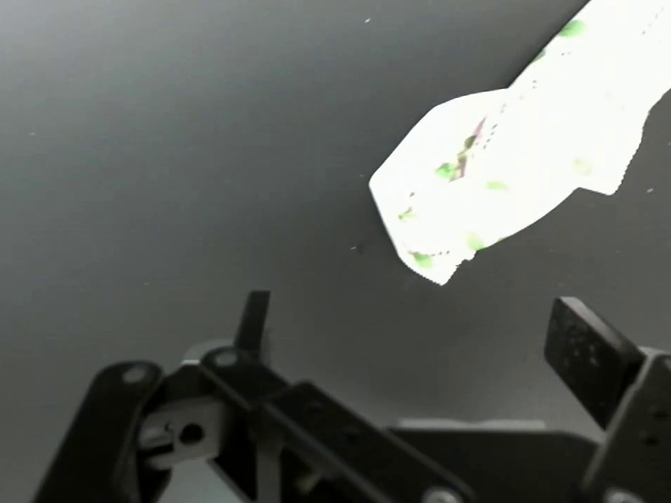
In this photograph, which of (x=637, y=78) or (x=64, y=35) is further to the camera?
(x=64, y=35)

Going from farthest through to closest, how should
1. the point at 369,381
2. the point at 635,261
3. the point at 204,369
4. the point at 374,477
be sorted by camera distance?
the point at 369,381 > the point at 635,261 > the point at 204,369 > the point at 374,477

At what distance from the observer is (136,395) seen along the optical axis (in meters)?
0.100

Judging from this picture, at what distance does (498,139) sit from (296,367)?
0.231 metres

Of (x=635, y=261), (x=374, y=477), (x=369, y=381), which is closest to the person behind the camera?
(x=374, y=477)

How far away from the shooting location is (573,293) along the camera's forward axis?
14.96 inches

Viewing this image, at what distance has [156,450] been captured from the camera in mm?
110

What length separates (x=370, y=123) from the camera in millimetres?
340

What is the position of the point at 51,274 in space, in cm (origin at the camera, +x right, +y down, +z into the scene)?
(-22.1, 1.8, 39.1)

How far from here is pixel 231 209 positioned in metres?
0.366

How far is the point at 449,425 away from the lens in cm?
43.0

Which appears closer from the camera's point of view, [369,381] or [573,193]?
[573,193]

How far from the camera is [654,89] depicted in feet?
1.033

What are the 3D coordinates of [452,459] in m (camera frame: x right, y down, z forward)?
(0.020, 0.036, 0.088)

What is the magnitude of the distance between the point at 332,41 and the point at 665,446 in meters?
0.294

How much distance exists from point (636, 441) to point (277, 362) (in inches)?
13.59

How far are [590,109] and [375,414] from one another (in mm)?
277

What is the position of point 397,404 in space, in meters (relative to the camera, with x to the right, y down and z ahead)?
(0.051, 0.126, 0.423)

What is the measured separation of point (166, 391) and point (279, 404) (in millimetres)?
32

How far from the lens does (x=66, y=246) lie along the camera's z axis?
15.02 inches

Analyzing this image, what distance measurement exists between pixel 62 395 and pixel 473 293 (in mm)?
353

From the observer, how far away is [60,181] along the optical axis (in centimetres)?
36.3

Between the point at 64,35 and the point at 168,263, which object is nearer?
the point at 64,35
